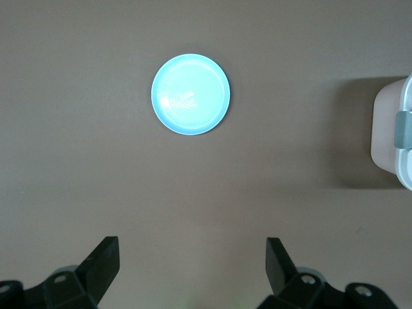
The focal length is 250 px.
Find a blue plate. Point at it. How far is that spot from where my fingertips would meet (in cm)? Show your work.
Where the fingertips would meet: at (192, 251), depth ≈ 16.4 cm
Blue plate: at (191, 95), depth ≈ 58.9 cm
Forward = object depth - fingertip depth = 58.9 - 16.4 = 42.5 cm
Right of the fingertips ≈ -2.9 cm
Down from the fingertips ≈ -20.9 cm
Distance = √(forward² + right² + down²) = √(42.5² + (-2.9)² + (-20.9)²) = 47.4 cm
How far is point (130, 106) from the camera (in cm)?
61.2
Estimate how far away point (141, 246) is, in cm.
66.3
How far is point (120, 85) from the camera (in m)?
0.607
